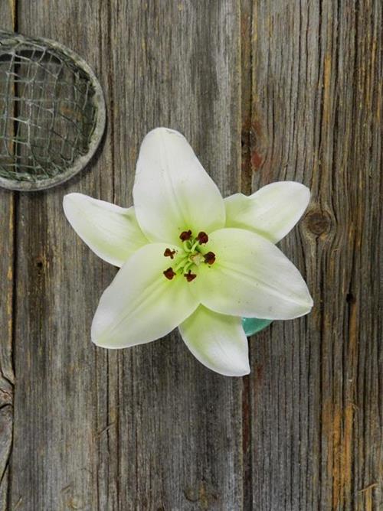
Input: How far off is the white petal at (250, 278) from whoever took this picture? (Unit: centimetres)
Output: Looks like 50.1 cm.
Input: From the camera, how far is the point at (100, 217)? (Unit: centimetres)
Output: Roughly 50.6 cm.
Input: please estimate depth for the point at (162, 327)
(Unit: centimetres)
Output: It's about 50.7 cm away.
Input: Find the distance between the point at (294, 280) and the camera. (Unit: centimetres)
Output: Roughly 49.1 cm.
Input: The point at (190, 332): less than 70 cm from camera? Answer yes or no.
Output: Yes
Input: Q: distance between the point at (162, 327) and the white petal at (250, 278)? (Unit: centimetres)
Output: Estimated: 6.3 cm.
